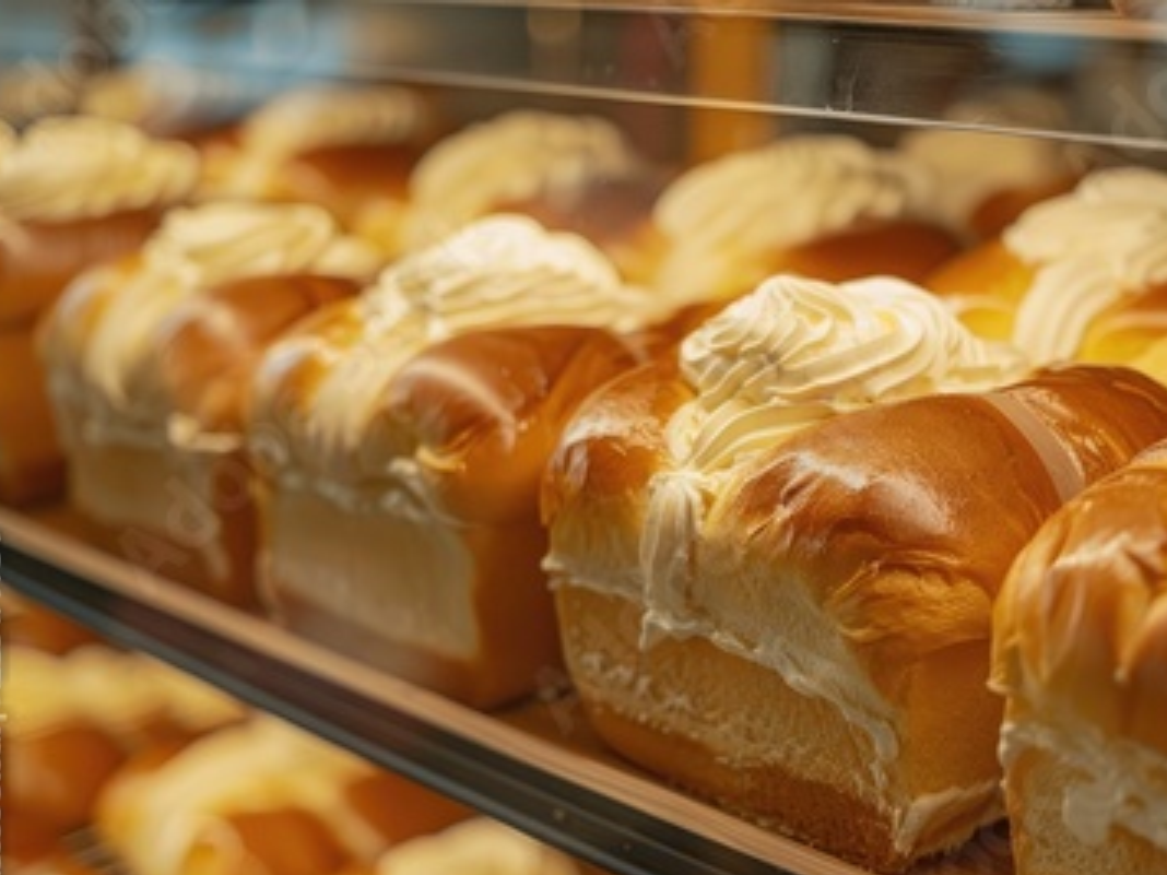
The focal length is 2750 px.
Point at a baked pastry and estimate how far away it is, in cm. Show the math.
Pixel: (821, 552)
Opposite edges: (676, 781), (958, 329)
Size in the image = sqrt((958 - 676)**2 + (781 - 329)**2) = 533 px
Physical size ~ 11.4 cm
Depth = focal length * physical size / size in the image = 2750 * 11.4 / 533 = 58.8 cm
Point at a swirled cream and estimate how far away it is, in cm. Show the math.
Pixel: (765, 408)
Opposite edges: (726, 650), (850, 283)
Size in the image = sqrt((850 - 726)**2 + (650 - 283)**2) = 387 px
Physical size ~ 8.6 cm
Depth = focal length * physical size / size in the image = 2750 * 8.6 / 387 = 61.1 cm
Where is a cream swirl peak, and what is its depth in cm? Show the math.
Pixel: (467, 303)
Opposite edges: (309, 408), (598, 250)
Size in the image = sqrt((598 - 309)**2 + (408 - 250)**2) = 329 px
Physical size ~ 8.5 cm
Depth = focal length * physical size / size in the image = 2750 * 8.5 / 329 = 71.0 cm
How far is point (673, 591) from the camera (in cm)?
59.8
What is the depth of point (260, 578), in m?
0.742
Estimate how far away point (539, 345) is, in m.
0.674
